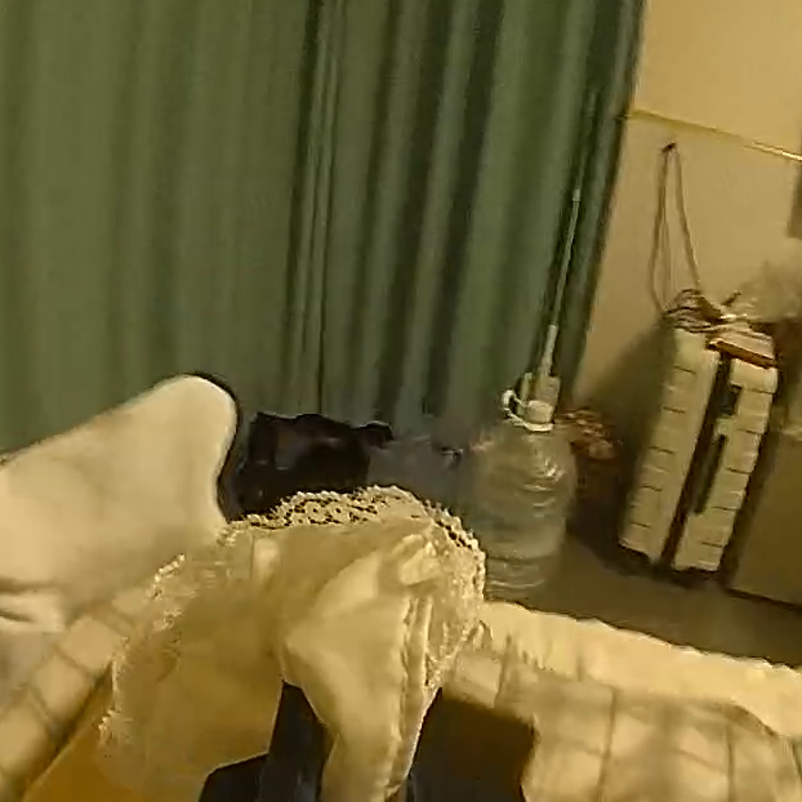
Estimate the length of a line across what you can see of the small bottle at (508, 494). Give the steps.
Physical size ~ 24.7 cm
Edge pixels: (464, 487), (571, 506)
Size in pixels = sqrt((571 - 464)**2 + (506 - 487)**2) = 109 px
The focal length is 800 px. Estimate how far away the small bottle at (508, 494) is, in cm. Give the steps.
Depth = focal length * physical size / size in pixels = 800 * 24.7 / 109 = 181.3 cm
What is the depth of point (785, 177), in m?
1.791
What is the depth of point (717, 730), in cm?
51.2
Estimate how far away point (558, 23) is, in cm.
184.9
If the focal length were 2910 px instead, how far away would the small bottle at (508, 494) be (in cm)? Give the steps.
Depth = focal length * physical size / size in pixels = 2910 * 24.7 / 109 = 659.4 cm
